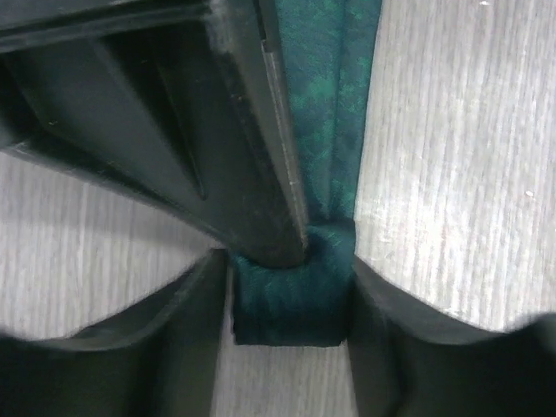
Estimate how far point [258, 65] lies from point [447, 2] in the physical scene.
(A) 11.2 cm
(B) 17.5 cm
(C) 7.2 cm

A

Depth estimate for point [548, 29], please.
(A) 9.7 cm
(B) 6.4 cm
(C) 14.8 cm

C

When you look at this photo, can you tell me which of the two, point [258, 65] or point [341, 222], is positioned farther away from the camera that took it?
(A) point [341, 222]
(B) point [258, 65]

A

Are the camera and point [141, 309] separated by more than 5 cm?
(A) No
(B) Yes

B

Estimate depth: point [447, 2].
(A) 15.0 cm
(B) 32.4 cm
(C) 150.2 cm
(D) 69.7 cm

A

